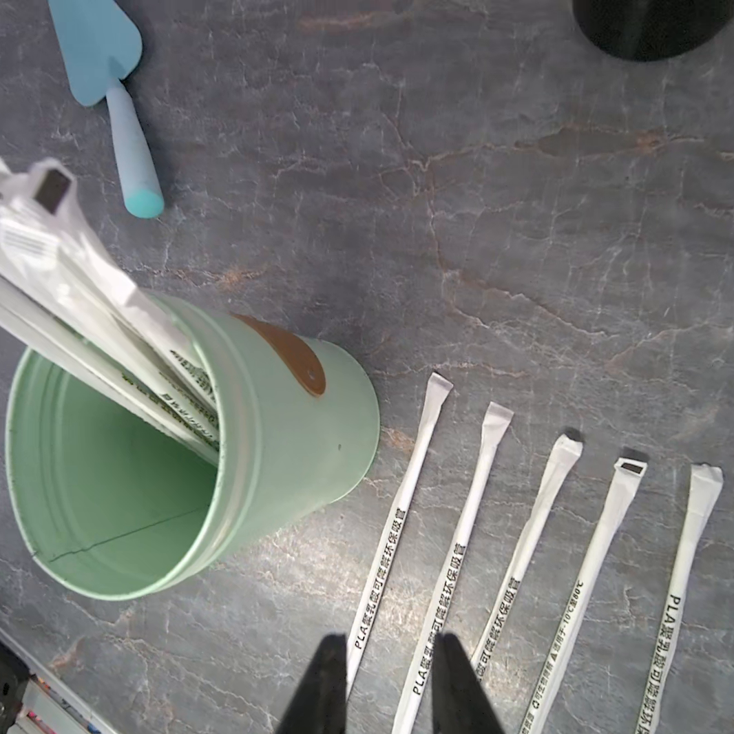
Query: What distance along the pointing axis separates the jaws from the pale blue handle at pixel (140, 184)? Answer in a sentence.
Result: The along-axis distance from the fingertips to the pale blue handle at pixel (140, 184) works out to 28.7cm.
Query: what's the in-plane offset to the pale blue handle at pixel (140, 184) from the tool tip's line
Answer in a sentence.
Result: The planar move that aligns the end effector with the pale blue handle at pixel (140, 184) is 17.2cm to the left and 7.0cm up.
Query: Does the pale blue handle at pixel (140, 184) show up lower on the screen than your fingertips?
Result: No.
